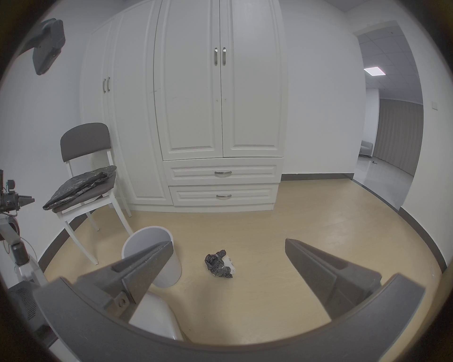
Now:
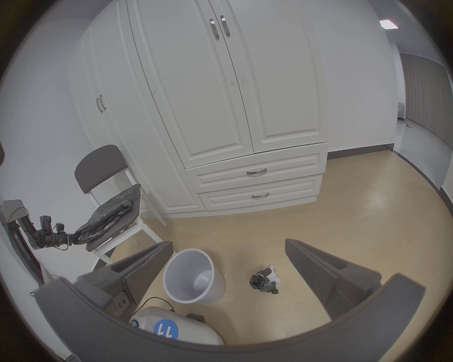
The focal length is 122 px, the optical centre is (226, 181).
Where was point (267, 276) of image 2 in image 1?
[222, 258]
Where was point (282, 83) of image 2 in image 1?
[253, 107]
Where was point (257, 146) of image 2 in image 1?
[226, 151]
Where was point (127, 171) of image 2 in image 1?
[108, 152]
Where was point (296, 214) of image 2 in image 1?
[254, 218]
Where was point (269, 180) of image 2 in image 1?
[232, 182]
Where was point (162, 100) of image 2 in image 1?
[160, 98]
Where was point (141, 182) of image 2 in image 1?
[117, 166]
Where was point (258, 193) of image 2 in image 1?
[222, 193]
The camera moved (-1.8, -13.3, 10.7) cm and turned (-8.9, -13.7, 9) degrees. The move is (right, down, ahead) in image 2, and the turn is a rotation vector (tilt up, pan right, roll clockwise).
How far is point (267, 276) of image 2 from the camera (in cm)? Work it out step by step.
Same point in image 1: (222, 258)
Lens distortion: too large to triangulate
Depth ≈ 40.3 cm
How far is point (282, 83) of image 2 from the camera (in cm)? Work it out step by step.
Same point in image 1: (253, 107)
Lens distortion: too large to triangulate
Depth ≈ 39.5 cm
